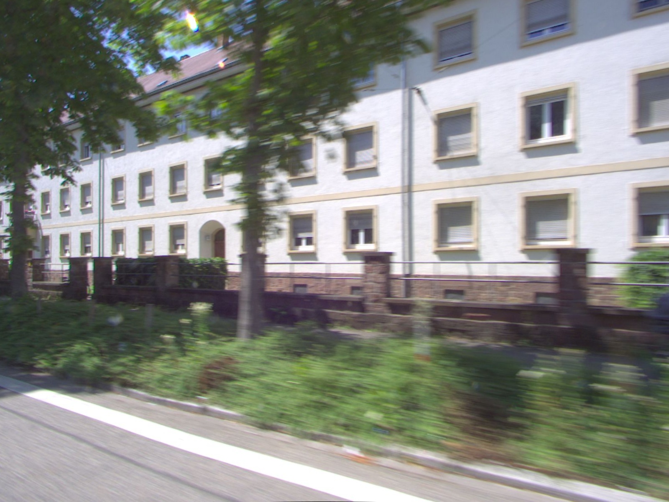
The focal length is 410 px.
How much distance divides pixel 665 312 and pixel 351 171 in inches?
471

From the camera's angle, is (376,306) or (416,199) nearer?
(376,306)

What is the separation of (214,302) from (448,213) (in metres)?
8.21

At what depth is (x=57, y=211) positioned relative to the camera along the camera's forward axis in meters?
28.1

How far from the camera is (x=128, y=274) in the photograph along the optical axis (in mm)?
13883

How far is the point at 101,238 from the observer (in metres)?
25.1

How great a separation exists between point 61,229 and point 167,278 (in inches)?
816

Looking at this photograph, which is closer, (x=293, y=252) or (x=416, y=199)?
(x=416, y=199)

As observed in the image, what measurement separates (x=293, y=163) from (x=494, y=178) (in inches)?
390

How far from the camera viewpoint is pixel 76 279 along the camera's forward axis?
15125mm

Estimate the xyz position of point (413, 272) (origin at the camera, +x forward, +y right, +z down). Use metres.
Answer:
(14.59, 2.79, 0.73)

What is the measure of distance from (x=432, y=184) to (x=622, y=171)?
17.4ft

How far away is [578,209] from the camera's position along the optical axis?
12.1m

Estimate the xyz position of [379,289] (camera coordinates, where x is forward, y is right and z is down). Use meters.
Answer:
(8.63, 0.93, 0.78)

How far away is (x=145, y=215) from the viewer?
22793 millimetres

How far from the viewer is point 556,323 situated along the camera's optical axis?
22.8ft

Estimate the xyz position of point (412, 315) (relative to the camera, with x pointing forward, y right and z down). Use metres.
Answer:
(8.16, 1.55, 1.23)

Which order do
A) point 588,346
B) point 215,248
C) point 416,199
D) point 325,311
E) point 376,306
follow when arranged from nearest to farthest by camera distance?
point 588,346 → point 376,306 → point 325,311 → point 416,199 → point 215,248

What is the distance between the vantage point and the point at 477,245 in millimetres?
13466

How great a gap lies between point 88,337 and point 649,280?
885cm

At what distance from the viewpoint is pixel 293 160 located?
537 cm

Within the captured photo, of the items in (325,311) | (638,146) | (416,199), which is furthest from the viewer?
(416,199)

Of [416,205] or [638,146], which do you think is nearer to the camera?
[638,146]
